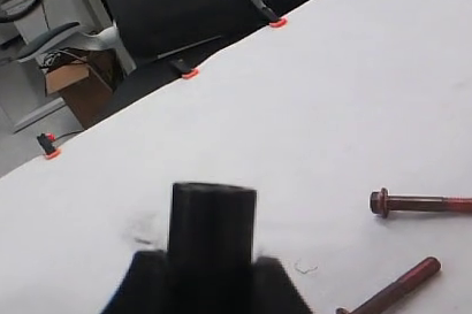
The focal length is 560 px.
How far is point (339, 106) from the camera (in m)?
0.52
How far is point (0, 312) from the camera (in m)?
0.47
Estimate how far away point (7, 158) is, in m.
2.55
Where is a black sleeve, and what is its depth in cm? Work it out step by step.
Position in the image: (212, 228)
Edge pixels: (168, 269), (251, 276)
Apparent size = √((251 - 168)² + (276 - 269)²) = 83 px
Physical size ≈ 1.6 cm
Distance = focal length × physical size / apparent size = 560 × 1.6 / 83 = 10.8 cm
